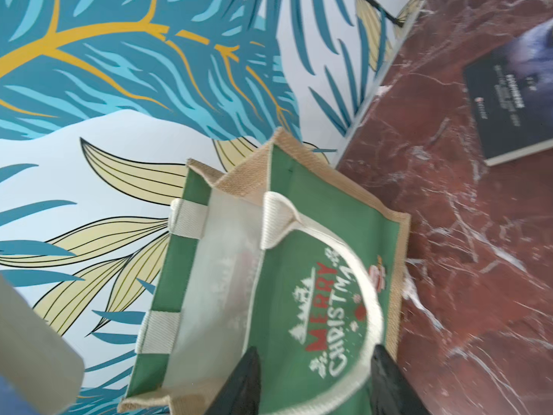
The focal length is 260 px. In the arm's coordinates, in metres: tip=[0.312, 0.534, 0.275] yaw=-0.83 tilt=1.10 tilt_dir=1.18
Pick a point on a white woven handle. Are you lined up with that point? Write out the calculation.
White woven handle: pixel (282, 219)
Going straight down, the gripper lands at: (469, 356)
Offset right in the picture ≈ -0.058 m
Offset up in the picture ≈ 0.083 m
Picture right, in the arm's axes = (cos(yaw), sin(yaw)) = (cos(-0.83), sin(-0.83)) = (0.675, -0.738)
Picture up, in the arm's axes = (-sin(yaw), cos(yaw)) = (0.738, 0.675)
Move = offset right × picture right + offset up × picture up = -0.058 × (0.675, -0.738) + 0.083 × (0.738, 0.675) = (0.022, 0.099) m
New position = tip + move = (0.312, 0.534) + (0.022, 0.099) = (0.334, 0.633) m
Distance to move = √(0.022² + 0.099²) = 0.101 m
Lined up (within 0.02 m)? 0.101 ≥ 0.02, so no
